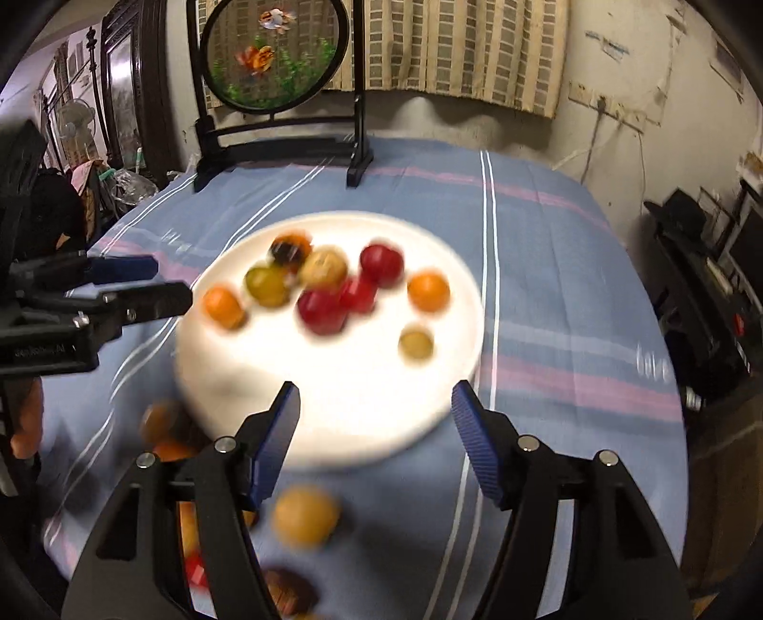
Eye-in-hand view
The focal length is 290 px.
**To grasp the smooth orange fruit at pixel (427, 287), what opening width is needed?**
roughly 3.4 cm

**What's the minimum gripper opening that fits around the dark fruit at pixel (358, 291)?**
roughly 2.9 cm

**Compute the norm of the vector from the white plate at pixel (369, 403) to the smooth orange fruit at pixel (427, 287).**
roughly 10.1 cm

